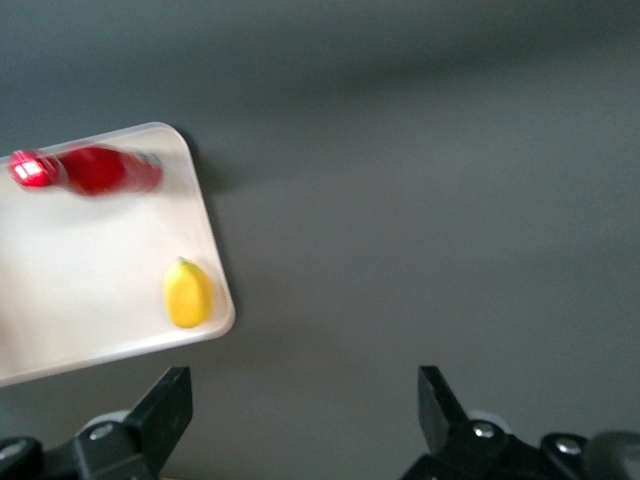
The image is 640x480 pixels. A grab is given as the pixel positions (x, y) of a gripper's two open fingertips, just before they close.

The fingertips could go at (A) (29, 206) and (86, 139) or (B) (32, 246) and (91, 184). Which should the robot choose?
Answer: A

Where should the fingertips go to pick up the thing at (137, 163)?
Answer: [[65, 143], [68, 202]]

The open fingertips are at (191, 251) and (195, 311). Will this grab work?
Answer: No

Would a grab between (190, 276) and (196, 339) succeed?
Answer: No

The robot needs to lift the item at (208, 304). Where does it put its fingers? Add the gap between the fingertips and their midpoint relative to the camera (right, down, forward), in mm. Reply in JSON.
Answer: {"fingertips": [[157, 298], [227, 286]], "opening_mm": 85, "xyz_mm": [-160, 62, 465]}

